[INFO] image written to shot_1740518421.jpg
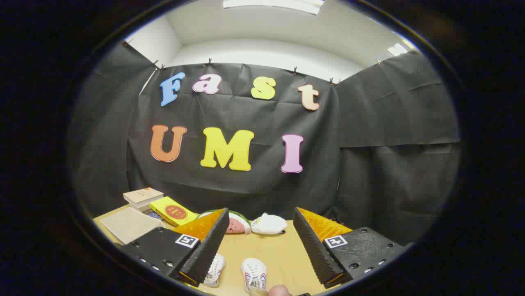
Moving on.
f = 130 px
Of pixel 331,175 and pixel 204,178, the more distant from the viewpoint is pixel 331,175.
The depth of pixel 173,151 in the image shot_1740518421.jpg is 807 millimeters.
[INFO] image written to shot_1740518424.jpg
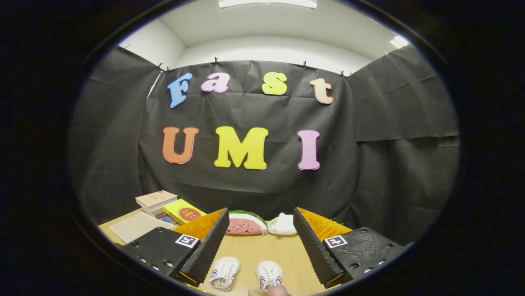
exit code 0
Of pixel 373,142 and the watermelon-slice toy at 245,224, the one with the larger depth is pixel 373,142.
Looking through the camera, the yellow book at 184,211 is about 538 millimeters away.
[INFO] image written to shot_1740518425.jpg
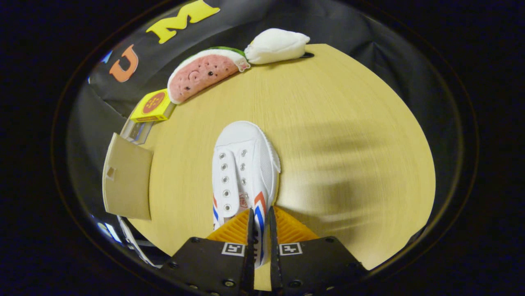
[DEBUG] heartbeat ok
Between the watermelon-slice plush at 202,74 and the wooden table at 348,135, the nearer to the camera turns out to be the wooden table.
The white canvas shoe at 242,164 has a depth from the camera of 154 millimeters.
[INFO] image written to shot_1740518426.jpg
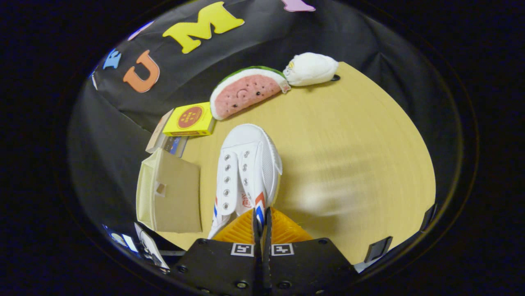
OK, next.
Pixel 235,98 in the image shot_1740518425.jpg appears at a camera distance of 276 millimeters.
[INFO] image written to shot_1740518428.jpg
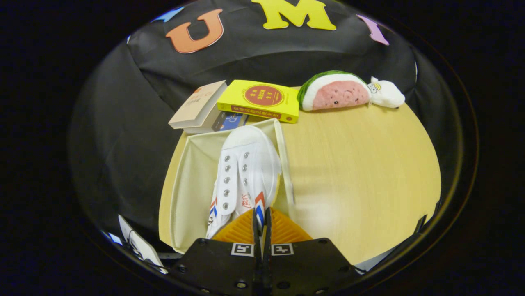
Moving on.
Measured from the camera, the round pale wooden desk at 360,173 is 269 millimeters away.
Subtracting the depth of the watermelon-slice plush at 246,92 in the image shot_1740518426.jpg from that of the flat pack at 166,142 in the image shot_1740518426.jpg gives 119 millimeters.
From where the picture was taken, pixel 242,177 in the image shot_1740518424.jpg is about 844 millimeters away.
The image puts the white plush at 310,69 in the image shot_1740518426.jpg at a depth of 303 millimeters.
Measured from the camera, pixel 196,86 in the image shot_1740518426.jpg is 584 millimeters away.
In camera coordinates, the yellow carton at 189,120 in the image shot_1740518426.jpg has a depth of 475 millimeters.
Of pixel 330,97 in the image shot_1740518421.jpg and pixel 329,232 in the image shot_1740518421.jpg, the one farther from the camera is pixel 330,97 in the image shot_1740518421.jpg.
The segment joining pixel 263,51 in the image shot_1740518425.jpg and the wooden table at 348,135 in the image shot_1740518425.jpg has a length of 295 millimeters.
